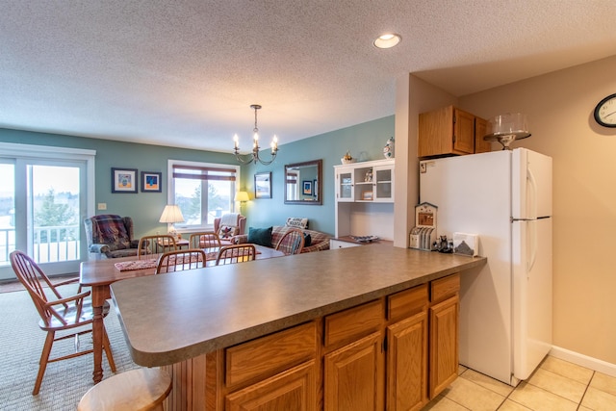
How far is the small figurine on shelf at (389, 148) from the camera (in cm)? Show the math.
Edge pixels: (390, 136), (389, 158)
Actual size ≈ 26.7 cm
Apparent size = sqrt((390 - 389)^2 + (158 - 136)^2) = 22 px
Focal length ≈ 290 px
Distance = focal length * actual size / apparent size = 290 * 26.7 / 22 = 352.0 cm
